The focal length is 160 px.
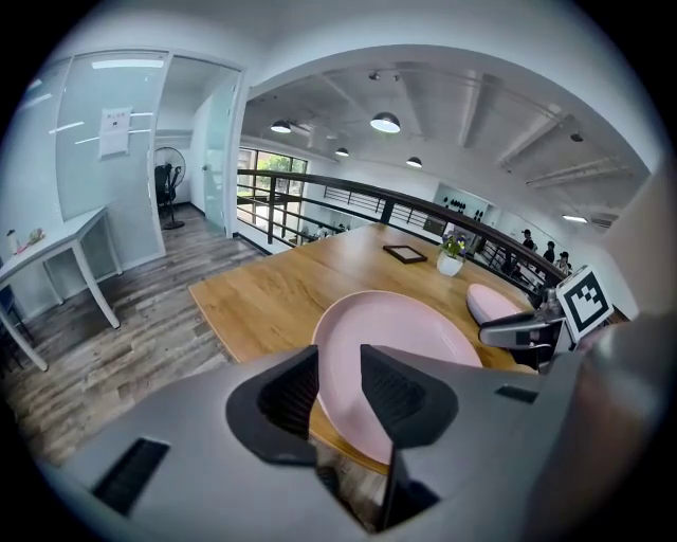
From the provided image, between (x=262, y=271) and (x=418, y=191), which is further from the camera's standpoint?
(x=418, y=191)

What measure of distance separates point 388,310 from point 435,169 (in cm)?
634.3

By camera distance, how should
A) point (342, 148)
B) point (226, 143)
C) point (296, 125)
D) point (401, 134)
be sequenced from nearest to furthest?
point (226, 143)
point (296, 125)
point (401, 134)
point (342, 148)

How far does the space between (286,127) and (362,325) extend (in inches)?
190.85

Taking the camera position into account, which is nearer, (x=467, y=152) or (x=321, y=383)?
(x=321, y=383)

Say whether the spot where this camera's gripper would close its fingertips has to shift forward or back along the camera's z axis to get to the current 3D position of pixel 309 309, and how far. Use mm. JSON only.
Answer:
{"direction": "forward", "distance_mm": 142}

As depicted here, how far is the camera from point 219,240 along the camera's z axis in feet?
6.375

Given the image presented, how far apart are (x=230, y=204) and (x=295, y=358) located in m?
2.510

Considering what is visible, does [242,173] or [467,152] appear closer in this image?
[242,173]

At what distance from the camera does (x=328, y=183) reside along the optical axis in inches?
48.02

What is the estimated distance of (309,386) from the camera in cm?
8.1

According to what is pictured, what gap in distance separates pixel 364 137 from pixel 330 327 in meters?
7.020

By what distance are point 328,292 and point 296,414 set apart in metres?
0.234

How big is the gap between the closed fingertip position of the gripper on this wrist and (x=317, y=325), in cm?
8.5

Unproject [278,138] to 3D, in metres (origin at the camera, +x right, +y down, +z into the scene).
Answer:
(-1.780, -3.869, 3.729)

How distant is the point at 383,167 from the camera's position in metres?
5.303

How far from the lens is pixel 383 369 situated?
0.074 metres

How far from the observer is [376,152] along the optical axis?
16.734 ft

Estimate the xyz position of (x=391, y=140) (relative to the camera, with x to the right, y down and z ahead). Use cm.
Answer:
(187.2, -459.5, 458.4)

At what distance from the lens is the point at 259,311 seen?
223mm

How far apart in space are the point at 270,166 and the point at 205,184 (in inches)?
128.52

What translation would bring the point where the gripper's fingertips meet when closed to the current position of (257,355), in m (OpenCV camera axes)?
(-0.107, 0.052, 0.058)

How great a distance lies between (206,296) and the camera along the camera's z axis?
0.216m

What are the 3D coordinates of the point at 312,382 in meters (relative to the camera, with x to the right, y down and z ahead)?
(-0.016, 0.069, 0.084)

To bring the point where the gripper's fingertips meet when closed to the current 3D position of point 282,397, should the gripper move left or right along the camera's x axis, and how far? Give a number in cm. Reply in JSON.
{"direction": "left", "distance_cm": 3.4}

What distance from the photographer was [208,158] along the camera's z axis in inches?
69.71

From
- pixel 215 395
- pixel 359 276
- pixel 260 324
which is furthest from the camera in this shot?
pixel 359 276
